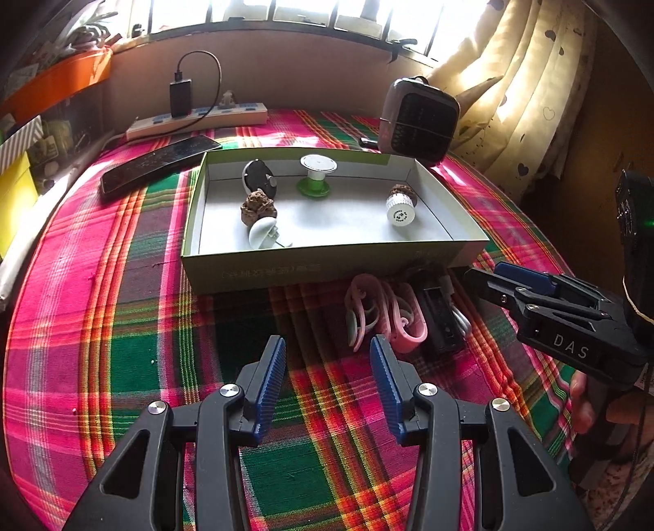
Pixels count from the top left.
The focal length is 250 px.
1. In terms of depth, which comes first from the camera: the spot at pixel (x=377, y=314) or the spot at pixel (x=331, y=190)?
spot at pixel (x=377, y=314)
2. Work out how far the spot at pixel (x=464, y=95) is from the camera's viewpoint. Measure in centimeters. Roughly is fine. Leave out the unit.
43
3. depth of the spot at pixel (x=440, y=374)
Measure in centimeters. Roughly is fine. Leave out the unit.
14
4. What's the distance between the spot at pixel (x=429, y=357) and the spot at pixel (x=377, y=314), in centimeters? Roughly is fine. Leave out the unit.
5
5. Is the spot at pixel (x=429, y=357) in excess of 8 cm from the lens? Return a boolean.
true
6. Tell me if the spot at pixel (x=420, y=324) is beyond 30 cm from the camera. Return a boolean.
false
